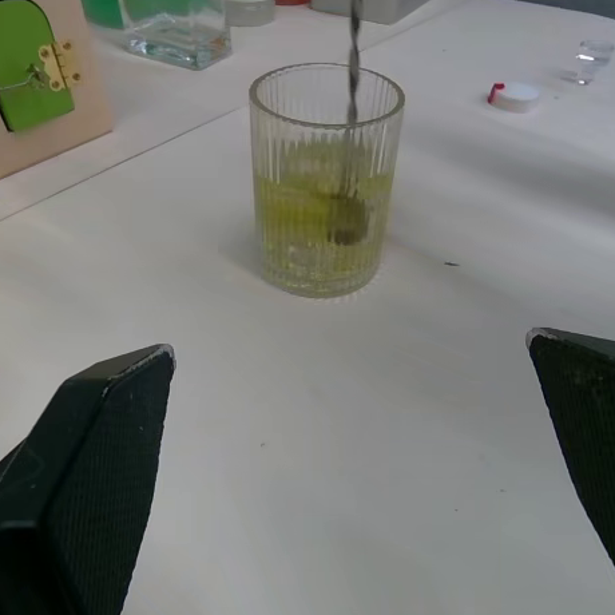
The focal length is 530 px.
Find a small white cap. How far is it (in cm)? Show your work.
Position in the image: (515, 98)
Edge pixels: (490, 93), (538, 100)
Size in pixels = √((538 - 490)² + (100 - 93)²) = 49 px
Real size ≈ 3.8 cm
Distance from the camera = focal length × real size / size in pixels = 530 × 3.8 / 49 = 41.1 cm
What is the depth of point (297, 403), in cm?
22.3
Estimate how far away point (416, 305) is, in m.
0.267
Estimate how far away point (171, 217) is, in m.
0.319
